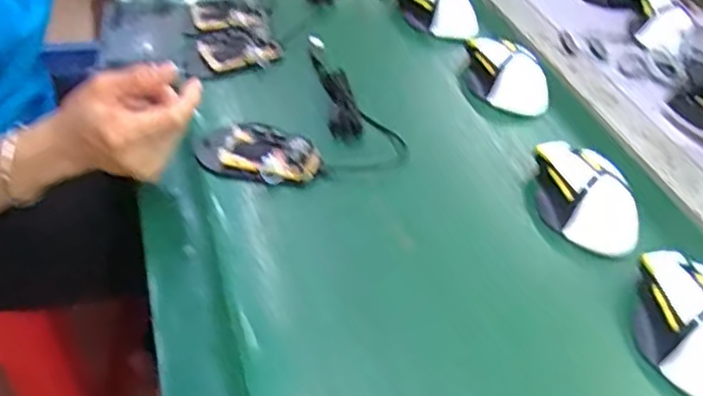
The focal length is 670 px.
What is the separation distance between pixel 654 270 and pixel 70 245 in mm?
603

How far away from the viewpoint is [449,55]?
74.5 centimetres

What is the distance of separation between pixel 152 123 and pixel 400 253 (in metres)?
0.211

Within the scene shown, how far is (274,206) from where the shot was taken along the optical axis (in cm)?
54.5

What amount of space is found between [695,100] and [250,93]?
1.488 feet

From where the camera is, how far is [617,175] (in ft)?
1.814

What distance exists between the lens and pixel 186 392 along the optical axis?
414 millimetres

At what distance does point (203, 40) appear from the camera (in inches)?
27.81

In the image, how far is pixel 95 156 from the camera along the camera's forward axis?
0.516 meters

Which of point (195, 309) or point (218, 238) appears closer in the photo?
point (195, 309)

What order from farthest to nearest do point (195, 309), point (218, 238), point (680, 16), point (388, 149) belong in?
1. point (680, 16)
2. point (388, 149)
3. point (218, 238)
4. point (195, 309)

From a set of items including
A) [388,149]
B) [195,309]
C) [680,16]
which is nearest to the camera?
[195,309]

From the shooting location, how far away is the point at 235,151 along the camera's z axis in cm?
58.3

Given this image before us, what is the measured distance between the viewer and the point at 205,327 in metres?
0.452

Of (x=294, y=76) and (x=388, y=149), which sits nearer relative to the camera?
(x=388, y=149)

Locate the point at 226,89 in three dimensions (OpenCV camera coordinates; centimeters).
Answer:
(-12.5, -10.8, 67.2)

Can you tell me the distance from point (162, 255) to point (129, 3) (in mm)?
373

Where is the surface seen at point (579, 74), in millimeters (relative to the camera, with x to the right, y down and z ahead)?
(246, -133, 725)

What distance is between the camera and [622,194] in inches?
21.23

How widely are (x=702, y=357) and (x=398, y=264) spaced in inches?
8.58

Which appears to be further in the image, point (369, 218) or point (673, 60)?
point (673, 60)

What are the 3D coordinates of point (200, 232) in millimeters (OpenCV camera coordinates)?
(-115, 26, 512)

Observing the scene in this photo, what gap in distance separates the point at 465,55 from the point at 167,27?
320 mm
